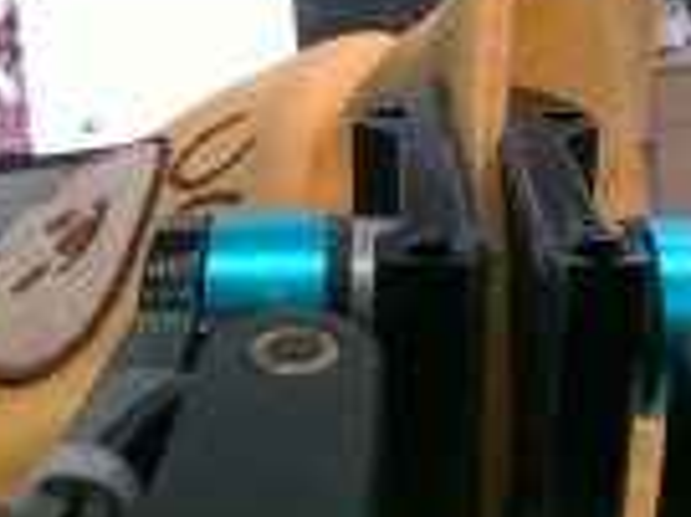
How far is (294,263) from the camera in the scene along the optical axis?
0.084m

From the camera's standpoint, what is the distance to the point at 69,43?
5.348ft

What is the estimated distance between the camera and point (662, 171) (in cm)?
294.1

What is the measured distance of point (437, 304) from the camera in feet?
0.271

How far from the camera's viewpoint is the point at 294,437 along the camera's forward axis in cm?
6.5

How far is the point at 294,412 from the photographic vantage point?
0.220 feet

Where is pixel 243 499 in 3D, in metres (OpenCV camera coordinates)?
(-0.005, 0.013, 0.061)

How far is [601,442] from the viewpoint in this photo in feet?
0.291

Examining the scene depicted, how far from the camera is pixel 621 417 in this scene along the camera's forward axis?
0.088 m

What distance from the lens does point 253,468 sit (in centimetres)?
6.3
